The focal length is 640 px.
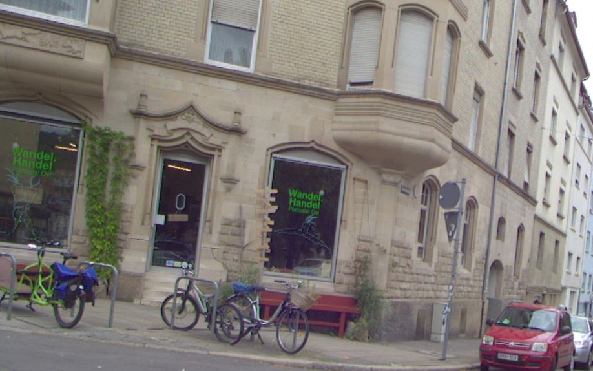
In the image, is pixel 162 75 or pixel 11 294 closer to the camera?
pixel 11 294

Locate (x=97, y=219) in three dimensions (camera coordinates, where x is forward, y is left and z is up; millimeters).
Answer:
(13921, 4028, -717)

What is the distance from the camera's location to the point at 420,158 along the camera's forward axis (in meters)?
14.9

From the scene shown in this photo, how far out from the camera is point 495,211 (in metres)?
22.7

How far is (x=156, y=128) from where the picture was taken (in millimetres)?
14433

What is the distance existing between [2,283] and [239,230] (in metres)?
5.24

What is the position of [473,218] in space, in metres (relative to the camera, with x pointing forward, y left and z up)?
(21.10, -6.03, -1.04)

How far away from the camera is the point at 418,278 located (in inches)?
650

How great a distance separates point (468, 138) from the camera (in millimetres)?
19552

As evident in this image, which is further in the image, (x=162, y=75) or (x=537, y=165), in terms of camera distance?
(x=537, y=165)

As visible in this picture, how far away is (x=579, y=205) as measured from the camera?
134 ft

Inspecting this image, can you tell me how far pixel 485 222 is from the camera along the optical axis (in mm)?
21837

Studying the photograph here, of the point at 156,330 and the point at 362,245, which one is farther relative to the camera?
the point at 362,245

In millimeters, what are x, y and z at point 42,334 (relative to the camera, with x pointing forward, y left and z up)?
(8846, 3313, -1909)

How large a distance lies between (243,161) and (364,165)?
9.30ft

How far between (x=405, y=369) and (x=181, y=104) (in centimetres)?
753

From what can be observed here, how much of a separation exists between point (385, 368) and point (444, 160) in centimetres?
670

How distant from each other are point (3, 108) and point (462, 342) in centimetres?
1318

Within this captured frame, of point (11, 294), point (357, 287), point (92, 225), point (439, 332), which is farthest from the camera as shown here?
point (439, 332)

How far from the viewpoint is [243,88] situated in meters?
14.9

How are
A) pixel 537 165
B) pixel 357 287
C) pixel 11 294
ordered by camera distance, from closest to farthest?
pixel 11 294 < pixel 357 287 < pixel 537 165

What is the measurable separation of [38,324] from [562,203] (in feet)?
108

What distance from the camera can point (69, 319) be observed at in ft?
33.0
